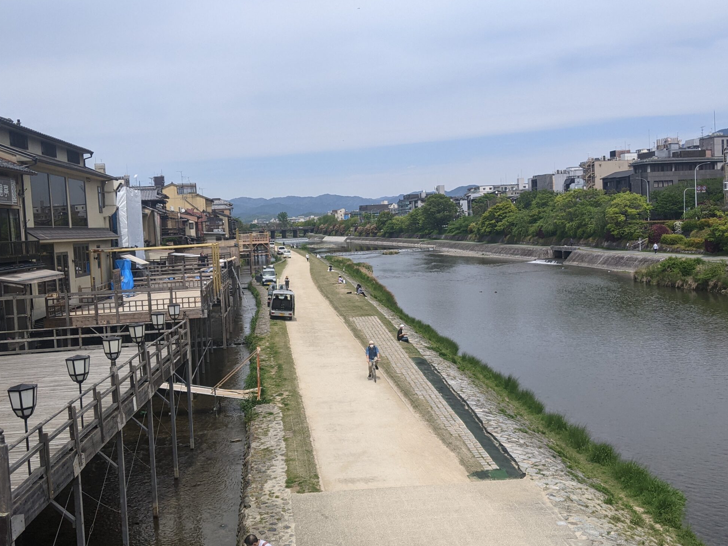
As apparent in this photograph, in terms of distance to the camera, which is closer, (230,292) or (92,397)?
(92,397)

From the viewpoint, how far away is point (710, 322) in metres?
39.6

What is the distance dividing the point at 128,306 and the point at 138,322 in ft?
11.2

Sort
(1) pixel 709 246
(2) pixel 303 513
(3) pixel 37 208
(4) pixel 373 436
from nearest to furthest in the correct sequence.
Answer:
(2) pixel 303 513, (4) pixel 373 436, (3) pixel 37 208, (1) pixel 709 246

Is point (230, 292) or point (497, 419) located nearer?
point (497, 419)

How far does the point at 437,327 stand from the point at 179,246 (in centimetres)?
1668

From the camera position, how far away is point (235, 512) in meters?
15.6

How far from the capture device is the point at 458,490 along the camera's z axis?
1412cm

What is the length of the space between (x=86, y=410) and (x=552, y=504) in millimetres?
9147

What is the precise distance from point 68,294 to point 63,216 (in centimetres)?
754

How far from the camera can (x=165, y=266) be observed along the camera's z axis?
40428mm

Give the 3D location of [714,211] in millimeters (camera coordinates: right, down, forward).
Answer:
(40463, -7067, 75137)

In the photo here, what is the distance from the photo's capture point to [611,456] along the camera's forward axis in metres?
17.7

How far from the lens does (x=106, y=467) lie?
61.5ft

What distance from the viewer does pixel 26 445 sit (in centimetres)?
997

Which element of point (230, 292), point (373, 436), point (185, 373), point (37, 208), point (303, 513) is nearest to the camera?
point (303, 513)

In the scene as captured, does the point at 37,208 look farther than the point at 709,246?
No

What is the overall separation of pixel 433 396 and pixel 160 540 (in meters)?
10.1

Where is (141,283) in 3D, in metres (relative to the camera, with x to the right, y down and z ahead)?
(-11.70, 0.57, 35.17)

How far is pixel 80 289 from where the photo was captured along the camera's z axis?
2873 centimetres

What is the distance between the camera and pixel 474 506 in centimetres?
1331

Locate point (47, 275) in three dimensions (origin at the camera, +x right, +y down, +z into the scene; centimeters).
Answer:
(-1072, 9, 2278)

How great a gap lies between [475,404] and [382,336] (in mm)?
11853
